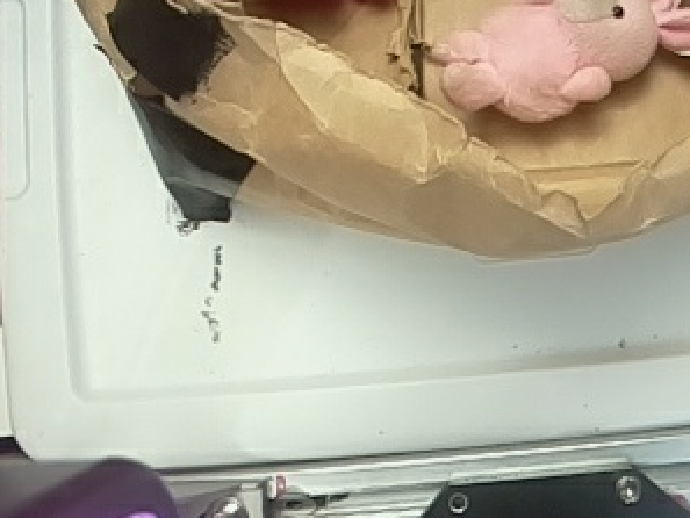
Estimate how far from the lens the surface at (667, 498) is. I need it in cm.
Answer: 26.0 cm, roughly.
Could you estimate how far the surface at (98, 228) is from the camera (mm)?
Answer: It's roughly 312 mm from the lens.
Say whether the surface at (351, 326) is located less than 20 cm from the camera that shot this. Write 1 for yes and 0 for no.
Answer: 0
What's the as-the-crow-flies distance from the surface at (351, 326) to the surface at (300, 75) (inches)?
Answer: I'd say 5.4 in.
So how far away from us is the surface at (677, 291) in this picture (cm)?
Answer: Approximately 27.1 cm.
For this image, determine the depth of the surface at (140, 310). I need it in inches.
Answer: It's roughly 12.1 in from the lens.
